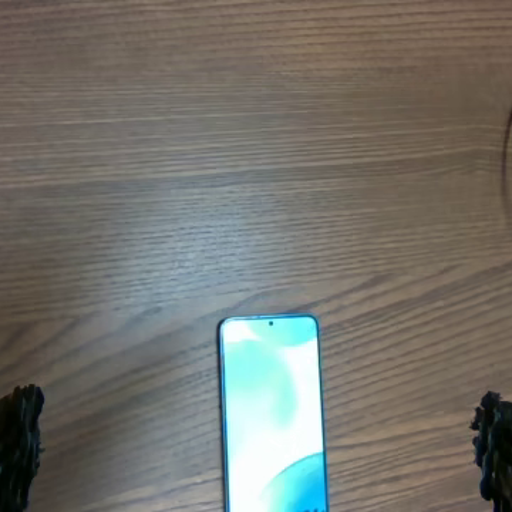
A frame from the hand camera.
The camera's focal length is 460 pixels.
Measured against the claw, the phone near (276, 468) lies right.
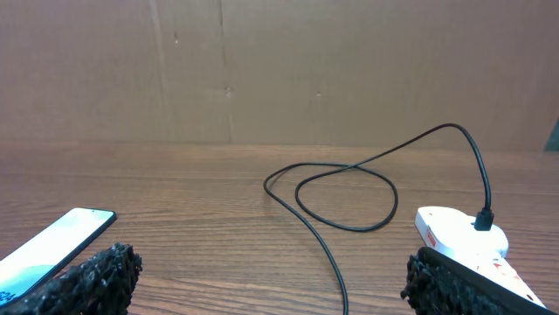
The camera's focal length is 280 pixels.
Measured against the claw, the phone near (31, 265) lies left.
